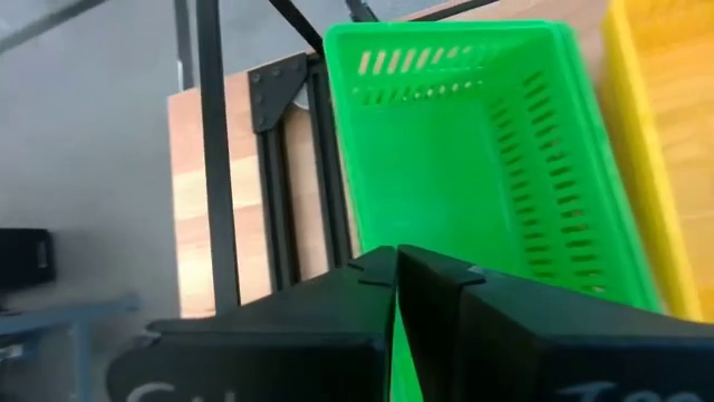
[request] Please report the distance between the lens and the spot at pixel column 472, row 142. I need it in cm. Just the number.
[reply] 21.3
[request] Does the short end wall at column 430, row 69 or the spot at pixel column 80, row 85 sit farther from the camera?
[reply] spot at pixel column 80, row 85
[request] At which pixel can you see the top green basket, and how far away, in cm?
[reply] column 490, row 156, 21.4 centimeters
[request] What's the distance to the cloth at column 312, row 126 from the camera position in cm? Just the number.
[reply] No cloth in view.
